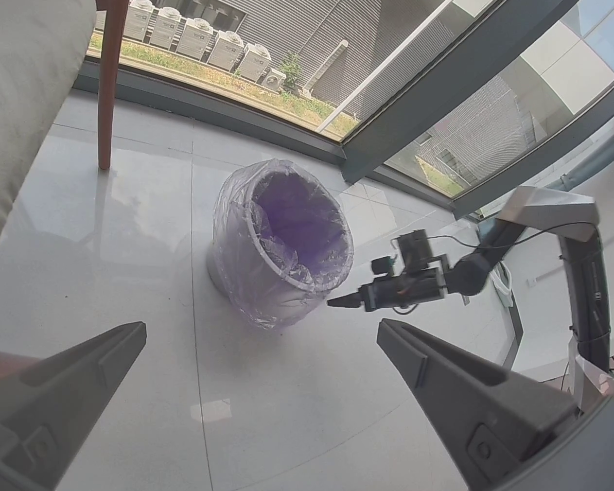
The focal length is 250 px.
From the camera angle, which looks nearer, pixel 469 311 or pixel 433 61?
pixel 433 61

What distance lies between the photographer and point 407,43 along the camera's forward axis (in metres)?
0.616

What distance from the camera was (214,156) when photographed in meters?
0.628

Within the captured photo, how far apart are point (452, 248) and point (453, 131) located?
0.813m

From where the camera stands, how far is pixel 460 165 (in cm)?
145.6

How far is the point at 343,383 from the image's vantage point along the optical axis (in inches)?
25.46

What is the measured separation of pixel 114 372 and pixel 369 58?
888 millimetres

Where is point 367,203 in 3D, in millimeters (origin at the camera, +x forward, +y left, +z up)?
(1079, -263, 174)

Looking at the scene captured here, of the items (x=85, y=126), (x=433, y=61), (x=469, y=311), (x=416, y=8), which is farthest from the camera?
(x=469, y=311)

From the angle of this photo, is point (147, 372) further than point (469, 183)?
No

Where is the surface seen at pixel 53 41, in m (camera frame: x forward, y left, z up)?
(0.056, 0.118, 0.095)

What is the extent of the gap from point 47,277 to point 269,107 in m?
0.772

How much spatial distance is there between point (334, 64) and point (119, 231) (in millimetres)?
744

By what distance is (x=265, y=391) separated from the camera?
50.5 cm

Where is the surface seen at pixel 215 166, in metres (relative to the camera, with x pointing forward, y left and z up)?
(0.619, 0.240, 0.207)

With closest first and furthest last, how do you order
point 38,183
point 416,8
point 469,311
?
point 38,183, point 416,8, point 469,311

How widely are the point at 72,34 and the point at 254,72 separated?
67.5 centimetres

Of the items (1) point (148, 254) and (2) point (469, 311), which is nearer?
(1) point (148, 254)

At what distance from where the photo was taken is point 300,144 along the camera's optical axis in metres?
0.861

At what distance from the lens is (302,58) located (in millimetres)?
610

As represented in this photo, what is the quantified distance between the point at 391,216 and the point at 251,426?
40.07 inches

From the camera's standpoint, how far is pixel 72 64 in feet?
0.241

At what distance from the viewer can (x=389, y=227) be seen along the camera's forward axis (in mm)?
1132
